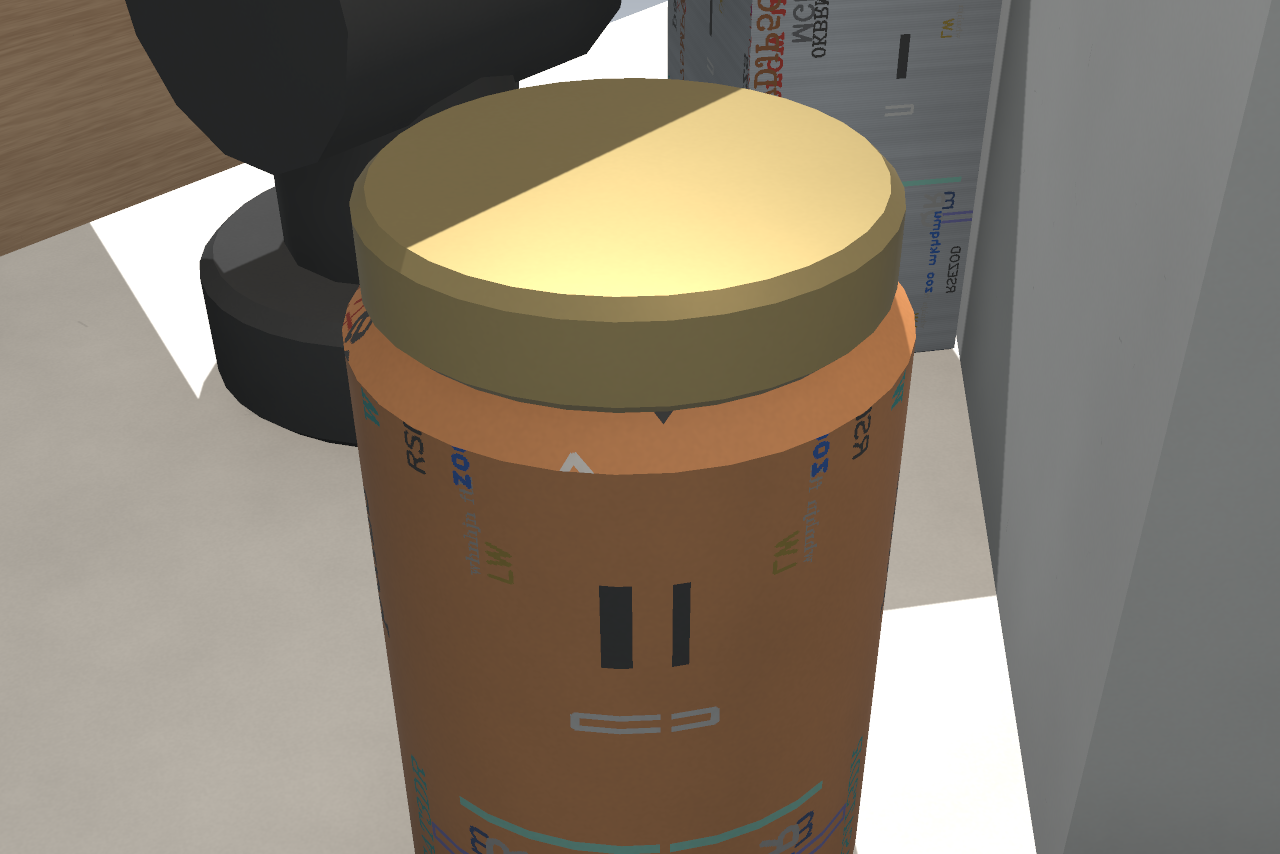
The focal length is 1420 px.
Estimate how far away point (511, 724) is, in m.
0.187
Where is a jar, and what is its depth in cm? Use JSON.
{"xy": [630, 463], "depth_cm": 16.1}
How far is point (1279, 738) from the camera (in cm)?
20.7
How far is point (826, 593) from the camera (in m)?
0.183
